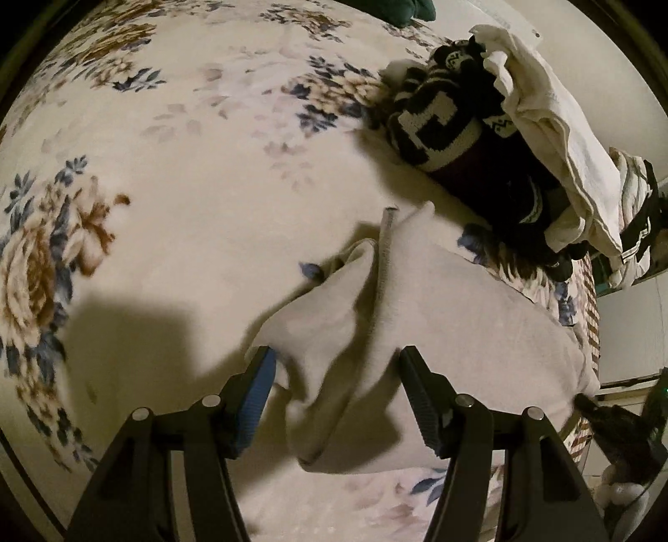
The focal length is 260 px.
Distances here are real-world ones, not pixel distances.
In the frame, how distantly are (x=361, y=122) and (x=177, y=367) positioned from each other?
0.851ft

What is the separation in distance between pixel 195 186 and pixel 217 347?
10.5 cm

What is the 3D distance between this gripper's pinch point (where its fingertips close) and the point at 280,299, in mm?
42

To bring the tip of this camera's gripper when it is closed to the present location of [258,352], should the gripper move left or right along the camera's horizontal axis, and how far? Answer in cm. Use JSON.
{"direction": "left", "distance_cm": 3.5}

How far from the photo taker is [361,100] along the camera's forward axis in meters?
0.231

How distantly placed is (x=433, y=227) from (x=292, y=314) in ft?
0.487

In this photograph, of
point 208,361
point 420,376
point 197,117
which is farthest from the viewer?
point 197,117

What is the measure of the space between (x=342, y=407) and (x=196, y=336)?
0.283 ft

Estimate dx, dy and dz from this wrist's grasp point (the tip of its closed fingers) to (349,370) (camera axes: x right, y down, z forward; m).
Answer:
(0.007, 0.011, -0.009)

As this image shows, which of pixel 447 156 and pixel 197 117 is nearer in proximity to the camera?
pixel 197 117

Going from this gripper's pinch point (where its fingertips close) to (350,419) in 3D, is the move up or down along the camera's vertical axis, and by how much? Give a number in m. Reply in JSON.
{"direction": "down", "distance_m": 0.033}

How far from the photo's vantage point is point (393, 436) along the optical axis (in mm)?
109

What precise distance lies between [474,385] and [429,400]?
10.1cm

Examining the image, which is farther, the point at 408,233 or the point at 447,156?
the point at 447,156

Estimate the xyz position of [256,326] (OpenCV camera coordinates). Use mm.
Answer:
(-44, 26, 133)

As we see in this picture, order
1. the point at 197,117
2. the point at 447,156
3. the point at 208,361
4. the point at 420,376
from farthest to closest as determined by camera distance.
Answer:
the point at 447,156
the point at 197,117
the point at 208,361
the point at 420,376

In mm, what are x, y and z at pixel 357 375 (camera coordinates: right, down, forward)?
(10, 47, 118)

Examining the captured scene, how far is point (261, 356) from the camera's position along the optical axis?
0.102 metres

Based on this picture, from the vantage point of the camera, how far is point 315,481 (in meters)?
0.116

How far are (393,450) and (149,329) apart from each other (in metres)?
0.149

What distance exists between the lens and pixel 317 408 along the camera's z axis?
11.5cm

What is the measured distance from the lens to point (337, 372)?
12.1 centimetres

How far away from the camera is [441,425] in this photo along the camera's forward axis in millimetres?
67

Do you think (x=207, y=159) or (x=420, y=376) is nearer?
(x=420, y=376)

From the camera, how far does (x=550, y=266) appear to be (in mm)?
251

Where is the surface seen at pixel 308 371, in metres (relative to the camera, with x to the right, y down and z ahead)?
(-0.014, 0.044, 0.116)

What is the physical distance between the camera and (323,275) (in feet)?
0.515
